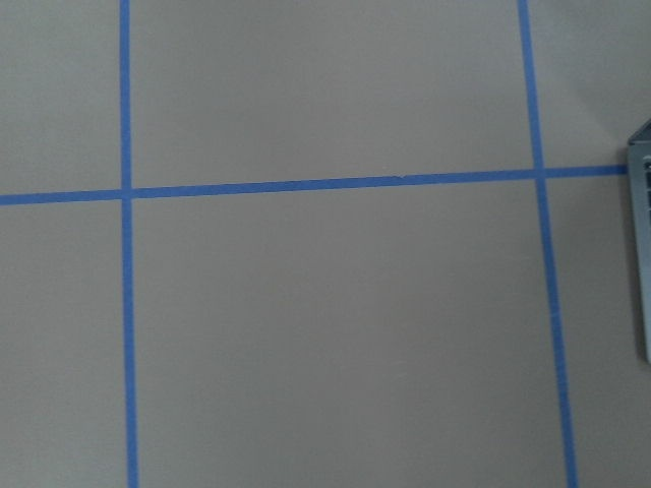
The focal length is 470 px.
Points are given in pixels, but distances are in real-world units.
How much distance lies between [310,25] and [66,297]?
35.4 cm

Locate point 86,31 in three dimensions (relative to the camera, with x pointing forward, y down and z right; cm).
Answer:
(47.0, -21.5, -23.8)

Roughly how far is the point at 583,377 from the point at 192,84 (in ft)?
1.524

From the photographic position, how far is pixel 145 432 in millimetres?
439

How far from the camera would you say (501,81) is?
461 millimetres

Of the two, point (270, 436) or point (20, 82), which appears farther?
point (20, 82)

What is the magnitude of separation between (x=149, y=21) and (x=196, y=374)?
350 mm

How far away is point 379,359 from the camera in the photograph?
0.440 m

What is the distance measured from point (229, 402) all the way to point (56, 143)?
302 mm

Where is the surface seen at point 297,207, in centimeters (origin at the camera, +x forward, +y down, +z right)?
(45.3, -3.7, -2.7)

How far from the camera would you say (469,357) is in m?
0.439

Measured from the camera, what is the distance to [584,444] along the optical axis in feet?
1.414

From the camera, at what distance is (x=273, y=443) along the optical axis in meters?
0.436

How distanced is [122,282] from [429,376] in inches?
11.93

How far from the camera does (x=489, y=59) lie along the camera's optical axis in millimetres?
462

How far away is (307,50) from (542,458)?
1.459 feet

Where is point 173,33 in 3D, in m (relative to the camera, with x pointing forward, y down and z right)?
(0.469, -0.212, -0.151)

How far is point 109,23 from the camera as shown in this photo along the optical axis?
0.471 m

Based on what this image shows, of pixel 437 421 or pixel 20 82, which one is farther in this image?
pixel 20 82

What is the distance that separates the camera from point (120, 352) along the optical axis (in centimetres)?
44.5
